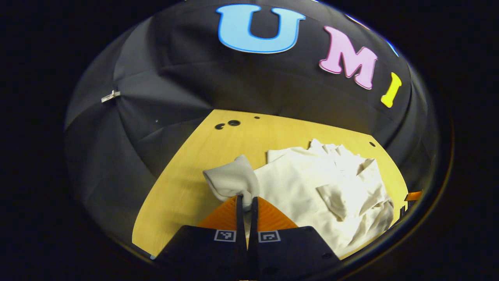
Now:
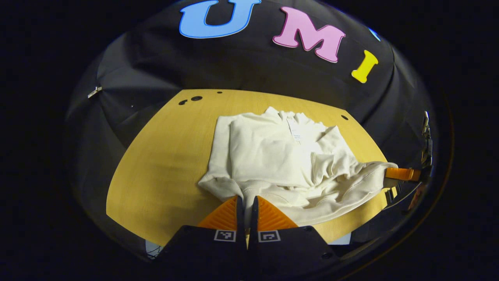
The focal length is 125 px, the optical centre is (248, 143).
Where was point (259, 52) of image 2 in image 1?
[303, 77]
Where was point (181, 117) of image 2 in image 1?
[222, 145]
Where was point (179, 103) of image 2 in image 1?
[215, 126]
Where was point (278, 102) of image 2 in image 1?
[316, 132]
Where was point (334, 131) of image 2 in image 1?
[373, 164]
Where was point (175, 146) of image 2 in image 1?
hidden
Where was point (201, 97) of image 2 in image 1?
[239, 122]
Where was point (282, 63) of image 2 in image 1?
[324, 90]
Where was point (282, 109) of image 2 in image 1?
[324, 141]
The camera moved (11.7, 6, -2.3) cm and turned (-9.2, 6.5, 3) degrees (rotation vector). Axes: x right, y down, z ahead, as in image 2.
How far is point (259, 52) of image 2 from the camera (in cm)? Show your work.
In image 1: (303, 77)
Lens distortion: too large to triangulate
Depth by eye: about 39.4 cm
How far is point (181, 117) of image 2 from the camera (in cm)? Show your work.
In image 1: (222, 145)
Lens distortion: too large to triangulate
Depth by eye: about 41.0 cm
